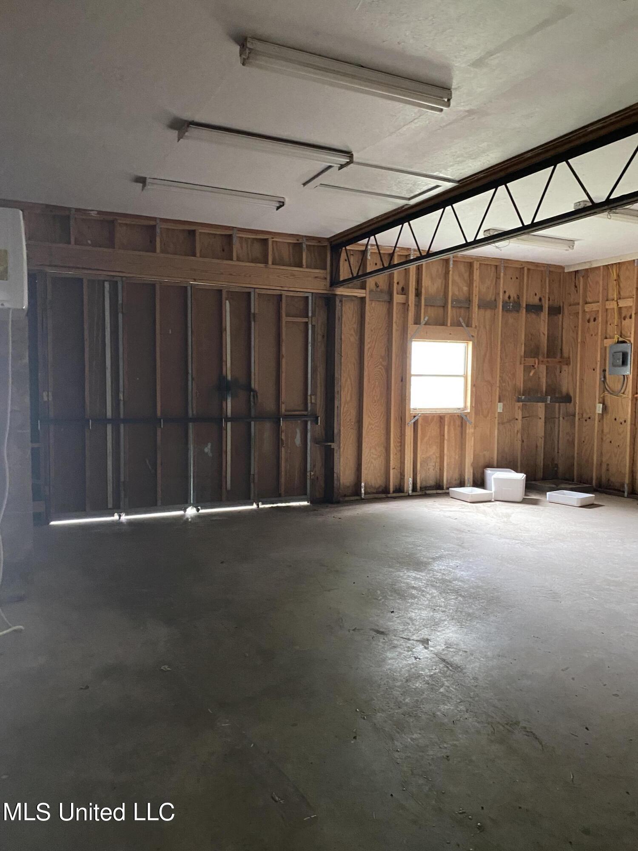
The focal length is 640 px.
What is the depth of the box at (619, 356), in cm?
816.2
